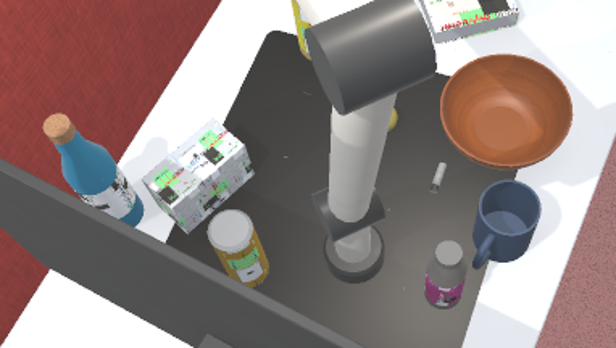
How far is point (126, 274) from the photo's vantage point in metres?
0.683

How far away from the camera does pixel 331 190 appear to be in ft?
2.633

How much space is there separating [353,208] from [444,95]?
0.323 meters

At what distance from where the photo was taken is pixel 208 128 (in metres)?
1.057

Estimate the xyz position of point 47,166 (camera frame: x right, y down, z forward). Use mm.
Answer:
(-405, -11, 1275)

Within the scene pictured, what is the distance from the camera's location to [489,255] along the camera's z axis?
997 mm

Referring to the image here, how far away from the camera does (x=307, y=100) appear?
3.799 ft

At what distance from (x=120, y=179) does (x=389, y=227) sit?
0.349m

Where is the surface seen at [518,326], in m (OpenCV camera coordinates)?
(0.260, 0.188, 0.977)

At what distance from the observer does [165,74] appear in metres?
1.511

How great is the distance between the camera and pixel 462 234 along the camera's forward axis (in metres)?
1.039

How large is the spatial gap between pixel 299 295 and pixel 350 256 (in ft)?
0.307

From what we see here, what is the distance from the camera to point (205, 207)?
1069 mm

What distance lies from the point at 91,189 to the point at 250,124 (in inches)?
10.36
